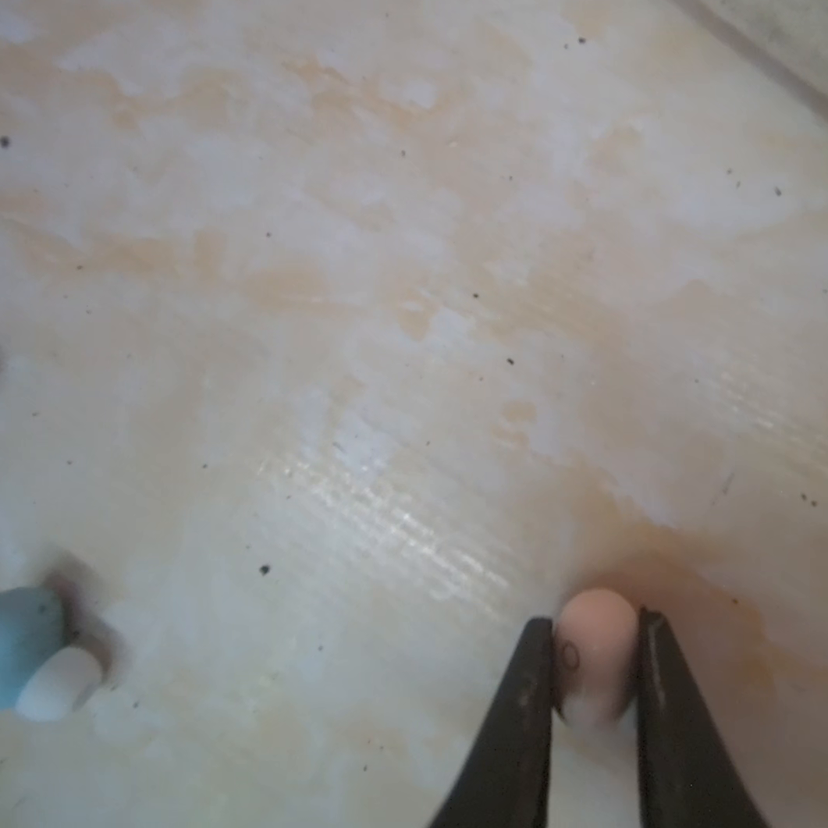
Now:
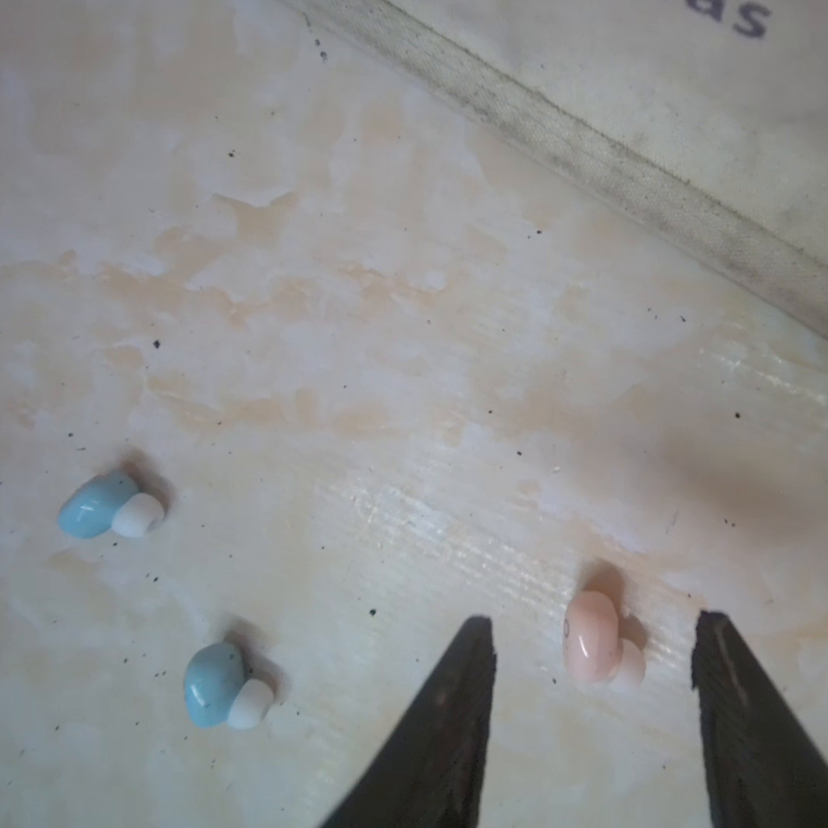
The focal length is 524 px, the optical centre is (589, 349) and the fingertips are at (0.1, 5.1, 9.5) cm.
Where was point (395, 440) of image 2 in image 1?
[330, 321]
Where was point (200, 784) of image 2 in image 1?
out of view
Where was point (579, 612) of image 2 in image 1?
[577, 607]
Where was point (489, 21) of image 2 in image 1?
out of view
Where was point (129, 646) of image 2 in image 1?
out of view
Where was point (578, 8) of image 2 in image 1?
out of view
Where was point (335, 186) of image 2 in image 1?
out of view
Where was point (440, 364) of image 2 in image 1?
[411, 218]
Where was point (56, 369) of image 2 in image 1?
out of view
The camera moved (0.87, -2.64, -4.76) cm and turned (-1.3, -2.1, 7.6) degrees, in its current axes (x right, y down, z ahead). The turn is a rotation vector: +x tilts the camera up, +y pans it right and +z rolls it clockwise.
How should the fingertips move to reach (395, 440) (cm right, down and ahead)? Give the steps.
Match in image 1: (330, 321)
Lens distortion: small, but non-square pixels can throw off triangulation
Depth by eye ≈ 15.7 cm
Right of the camera ≈ -5.8 cm
Down from the camera ≈ 2.5 cm
Offset = (right, down, depth) − fingertips = (-5.8, 2.5, 15.7) − (0.1, 5.1, 9.5) = (-5.9, -2.6, 6.2) cm
Between the fingers? no
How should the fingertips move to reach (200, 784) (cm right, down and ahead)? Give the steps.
Match in image 1: out of view, so can't triangulate
Depth by eye ≈ 17.3 cm
Right of the camera ≈ -12.9 cm
Down from the camera ≈ 13.4 cm
Offset = (right, down, depth) − fingertips = (-12.9, 13.4, 17.3) − (0.1, 5.1, 9.5) = (-13.0, 8.3, 7.8) cm
Between the fingers? no
